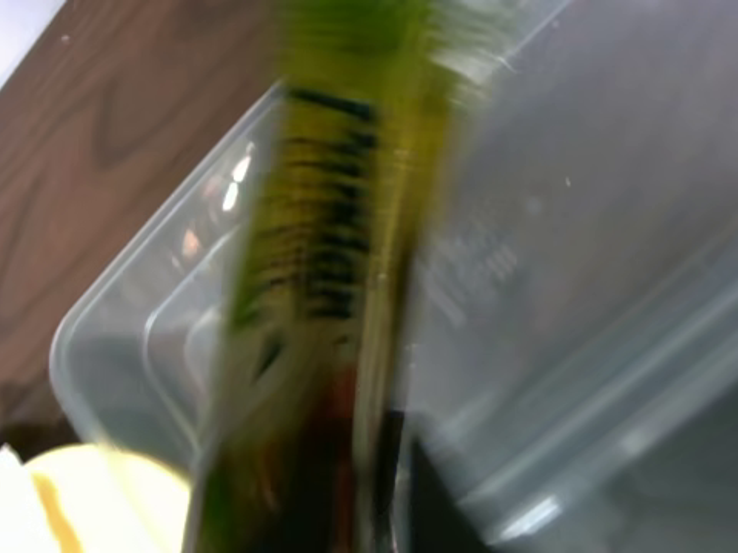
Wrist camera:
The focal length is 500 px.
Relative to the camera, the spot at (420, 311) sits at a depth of 23 cm.
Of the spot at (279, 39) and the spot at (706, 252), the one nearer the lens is the spot at (706, 252).
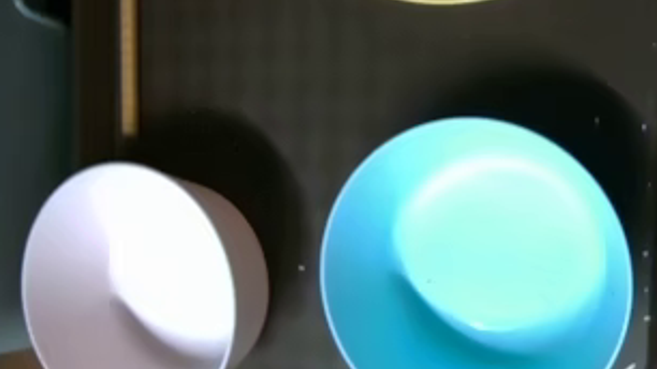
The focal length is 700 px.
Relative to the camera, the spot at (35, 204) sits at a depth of 38 cm.
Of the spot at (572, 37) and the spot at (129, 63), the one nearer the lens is the spot at (572, 37).
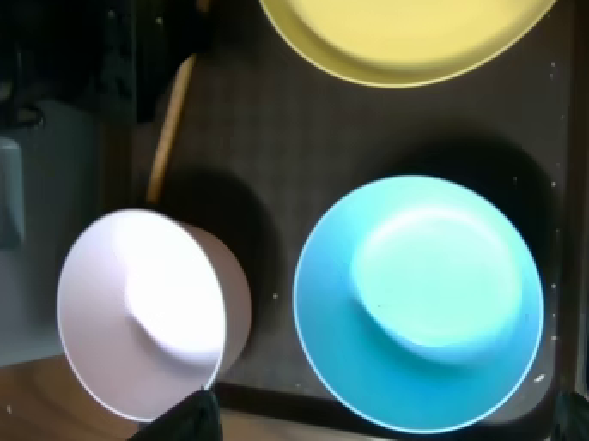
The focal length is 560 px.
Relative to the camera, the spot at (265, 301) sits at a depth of 34 cm.
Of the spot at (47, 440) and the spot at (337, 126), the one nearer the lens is the spot at (337, 126).
